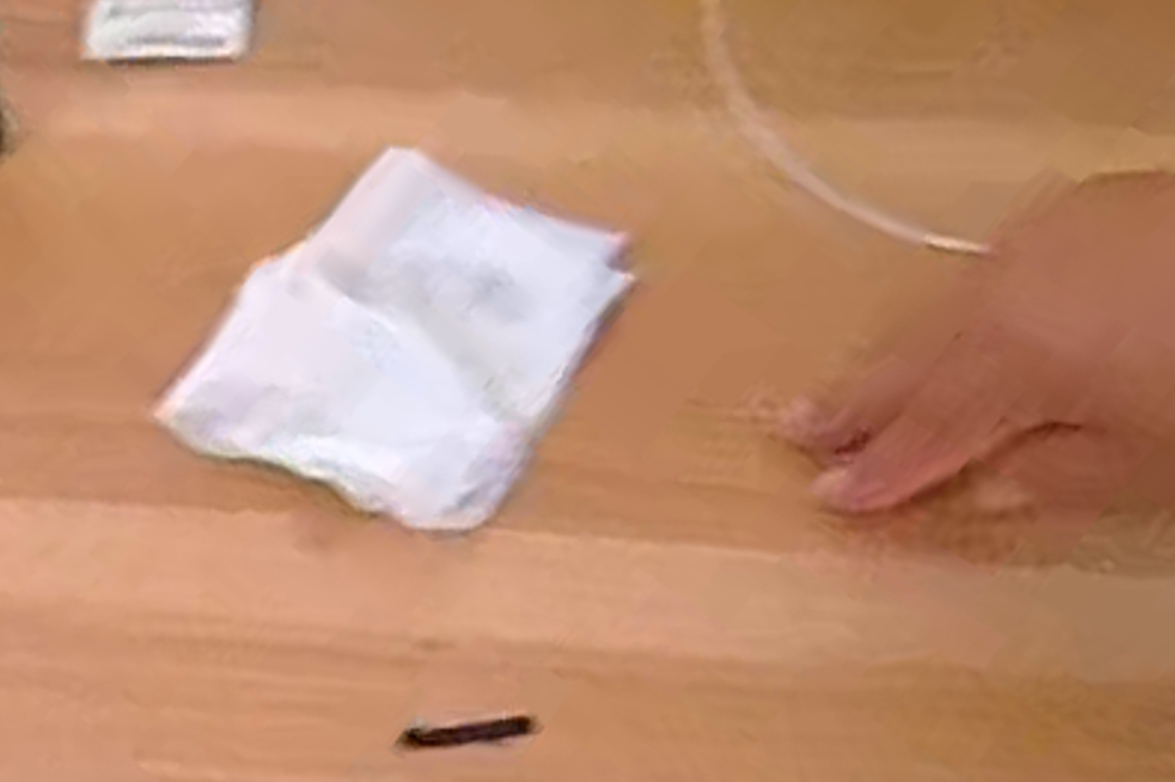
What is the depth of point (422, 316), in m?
0.469
